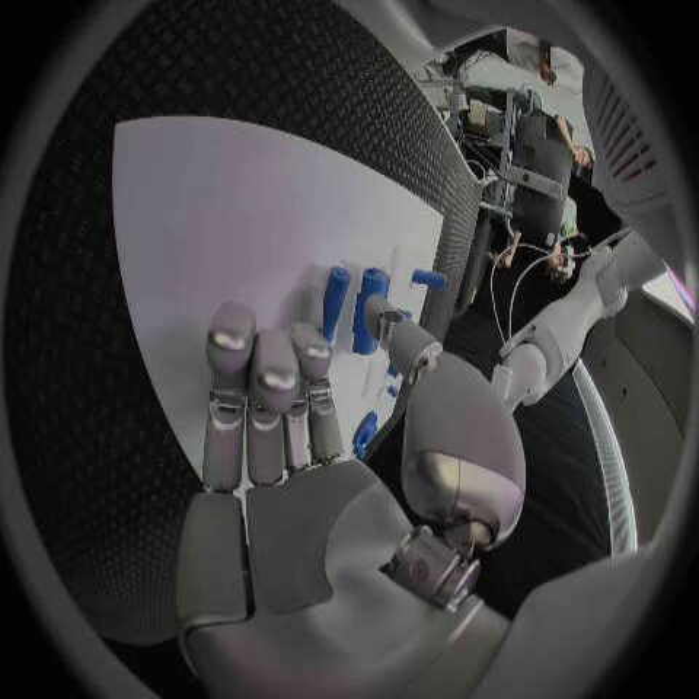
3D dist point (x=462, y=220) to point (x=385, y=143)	0.368 m.
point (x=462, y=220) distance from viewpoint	0.386 m.
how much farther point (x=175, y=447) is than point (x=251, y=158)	0.023 m.
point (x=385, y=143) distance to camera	0.137 m.
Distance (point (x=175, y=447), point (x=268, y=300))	0.106 m.
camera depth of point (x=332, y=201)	0.123 m.
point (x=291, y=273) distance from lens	0.123 m.
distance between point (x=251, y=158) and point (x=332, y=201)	0.062 m.
